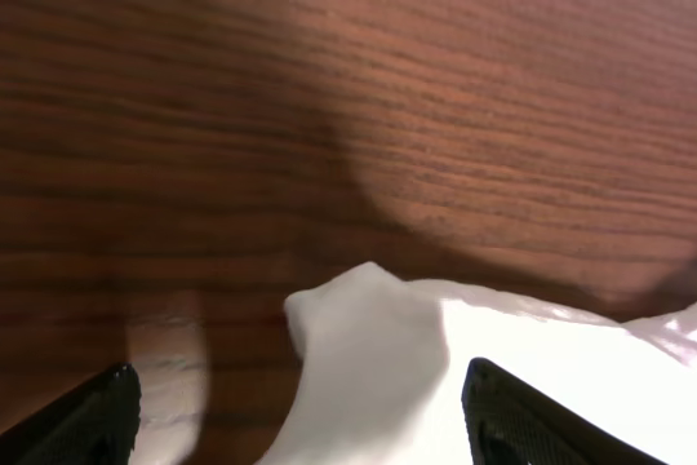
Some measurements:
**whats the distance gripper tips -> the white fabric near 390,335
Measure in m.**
Around 0.046 m, I'd say.

